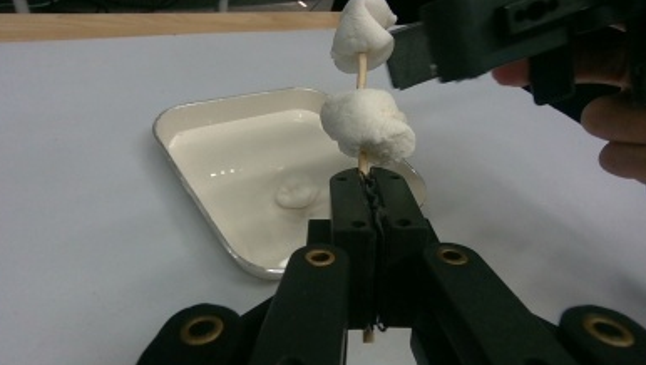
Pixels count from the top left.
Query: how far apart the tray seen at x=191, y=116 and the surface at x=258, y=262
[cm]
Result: 12.5 cm.
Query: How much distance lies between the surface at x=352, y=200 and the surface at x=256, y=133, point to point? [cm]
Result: 20.5 cm.
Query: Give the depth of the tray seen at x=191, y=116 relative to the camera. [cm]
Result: 26.2 cm.
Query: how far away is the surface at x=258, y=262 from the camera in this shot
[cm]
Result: 20.0 cm.
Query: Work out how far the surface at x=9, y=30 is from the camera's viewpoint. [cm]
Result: 33.3 cm.
